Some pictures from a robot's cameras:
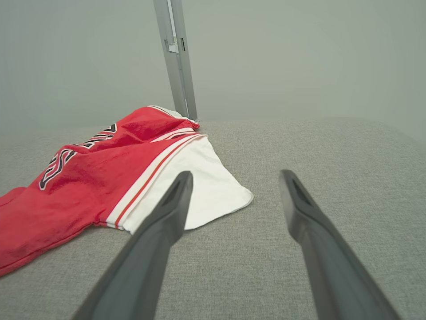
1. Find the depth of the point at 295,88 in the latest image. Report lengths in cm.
63.6
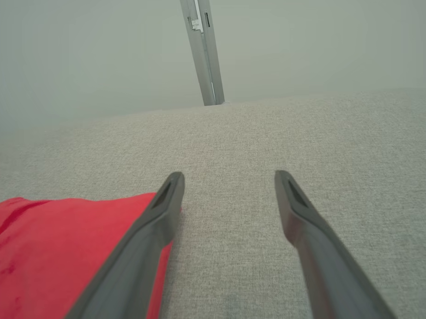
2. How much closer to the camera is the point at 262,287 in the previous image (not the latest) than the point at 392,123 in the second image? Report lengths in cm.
10.6
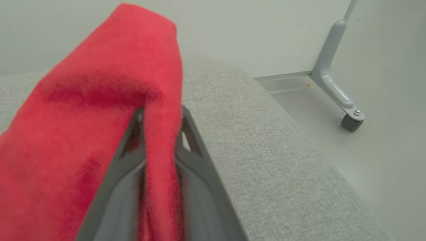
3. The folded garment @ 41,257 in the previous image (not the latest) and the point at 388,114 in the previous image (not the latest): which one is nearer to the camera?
folded garment @ 41,257 in the previous image (not the latest)
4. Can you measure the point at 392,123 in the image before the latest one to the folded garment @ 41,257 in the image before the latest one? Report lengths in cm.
39.4
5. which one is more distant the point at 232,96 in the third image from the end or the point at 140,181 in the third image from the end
point at 232,96 in the third image from the end
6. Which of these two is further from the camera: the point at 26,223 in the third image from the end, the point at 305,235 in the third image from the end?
point at 26,223 in the third image from the end
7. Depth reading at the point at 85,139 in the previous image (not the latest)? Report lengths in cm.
38.0
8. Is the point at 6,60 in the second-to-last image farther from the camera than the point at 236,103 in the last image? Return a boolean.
True
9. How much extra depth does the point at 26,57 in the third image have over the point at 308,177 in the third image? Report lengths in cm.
22.6
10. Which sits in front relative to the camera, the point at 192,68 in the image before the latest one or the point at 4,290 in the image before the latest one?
point at 4,290 in the image before the latest one
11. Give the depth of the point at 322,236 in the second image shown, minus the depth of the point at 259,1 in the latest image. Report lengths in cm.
-56.5
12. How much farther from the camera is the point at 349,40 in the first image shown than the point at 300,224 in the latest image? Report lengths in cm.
32.1
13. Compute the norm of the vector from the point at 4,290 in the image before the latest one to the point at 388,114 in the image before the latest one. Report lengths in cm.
44.1
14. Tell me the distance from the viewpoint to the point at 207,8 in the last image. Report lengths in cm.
58.8
